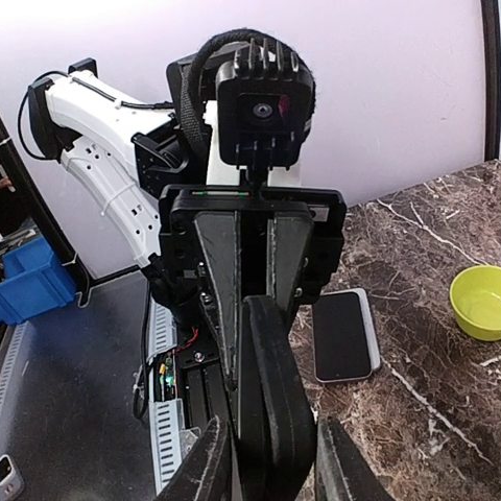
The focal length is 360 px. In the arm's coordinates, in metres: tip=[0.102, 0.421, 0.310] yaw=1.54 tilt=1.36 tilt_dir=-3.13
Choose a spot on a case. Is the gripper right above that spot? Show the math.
Case: pixel (273, 397)
Going straight down, the gripper lands at: (273, 433)
Gap right in the picture ≈ 0.003 m
Gap up in the picture ≈ 0.003 m
Picture right, in the arm's axes = (cos(yaw), sin(yaw)) = (cos(1.54), sin(1.54)) = (0.031, 1.000)
Picture up, in the arm's axes = (-sin(yaw), cos(yaw)) = (-1.000, 0.031)
Move = gap right × picture right + gap up × picture up = 0.003 × (0.031, 1.000) + 0.003 × (-1.000, 0.031) = (-0.003, 0.003) m
New position = tip + move = (0.102, 0.421) + (-0.003, 0.003) = (0.099, 0.424) m
Length of the move = √((-0.003)² + 0.003²) = 0.004 m
Lined up (within 0.02 m)? 0.004 < 0.02, so yes
